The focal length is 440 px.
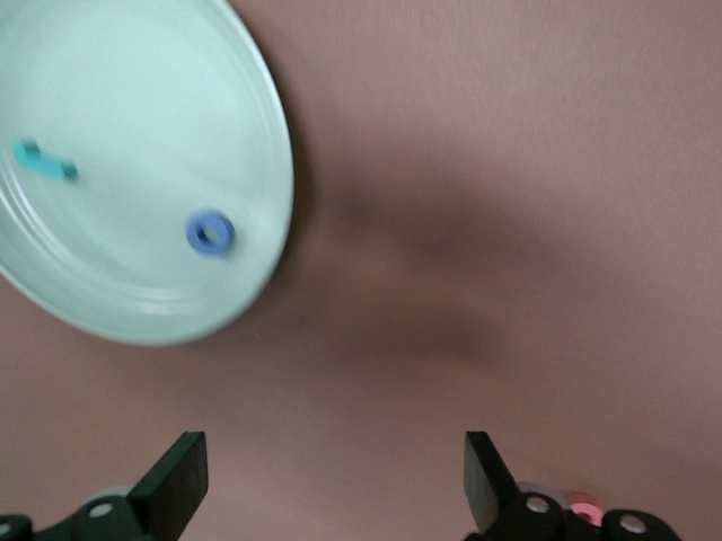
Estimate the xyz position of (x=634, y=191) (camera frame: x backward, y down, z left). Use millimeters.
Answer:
(-202, -39, -126)

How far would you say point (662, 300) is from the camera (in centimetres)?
21.7

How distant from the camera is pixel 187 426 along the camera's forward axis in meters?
0.300

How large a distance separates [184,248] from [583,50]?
0.719ft

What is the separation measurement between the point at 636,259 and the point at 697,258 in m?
0.027

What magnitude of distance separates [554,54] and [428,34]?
0.056 m

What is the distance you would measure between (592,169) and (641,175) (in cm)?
2.2

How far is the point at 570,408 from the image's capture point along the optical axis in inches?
9.71

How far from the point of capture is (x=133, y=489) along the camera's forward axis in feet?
0.376

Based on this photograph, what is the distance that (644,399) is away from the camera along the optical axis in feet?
0.778

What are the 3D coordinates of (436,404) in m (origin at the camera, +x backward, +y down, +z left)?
(-0.260, 0.077, -0.043)

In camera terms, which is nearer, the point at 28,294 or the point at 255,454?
the point at 28,294

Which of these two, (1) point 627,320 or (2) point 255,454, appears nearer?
(1) point 627,320

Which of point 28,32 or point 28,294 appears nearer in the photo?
point 28,32

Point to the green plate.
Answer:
[137, 293]

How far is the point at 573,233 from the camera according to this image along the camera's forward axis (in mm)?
213

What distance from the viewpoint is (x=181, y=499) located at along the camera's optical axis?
0.128 meters

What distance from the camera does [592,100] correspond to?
7.56 inches
